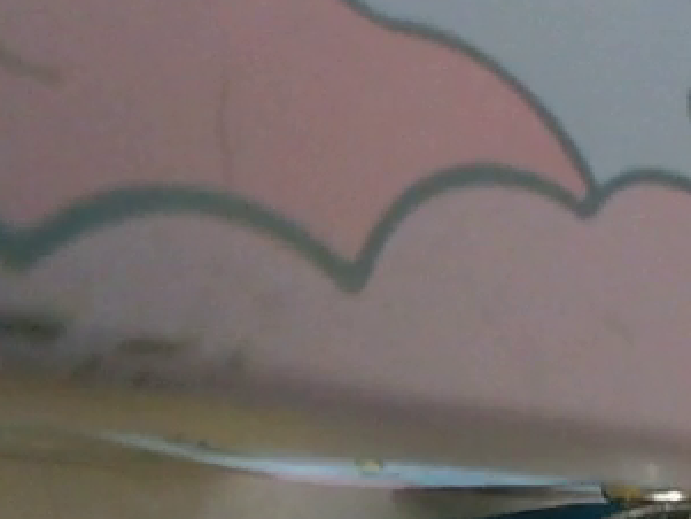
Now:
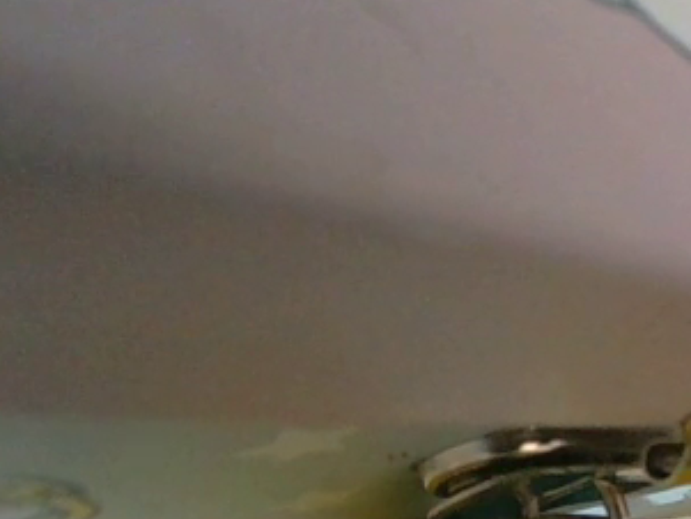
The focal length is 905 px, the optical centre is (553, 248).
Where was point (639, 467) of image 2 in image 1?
on the gripper
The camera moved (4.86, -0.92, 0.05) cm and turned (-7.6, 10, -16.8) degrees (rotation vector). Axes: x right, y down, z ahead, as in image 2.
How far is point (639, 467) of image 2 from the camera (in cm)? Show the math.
Match in image 1: it moves with the camera, so can't triangulate
Estimated depth: about 7.9 cm
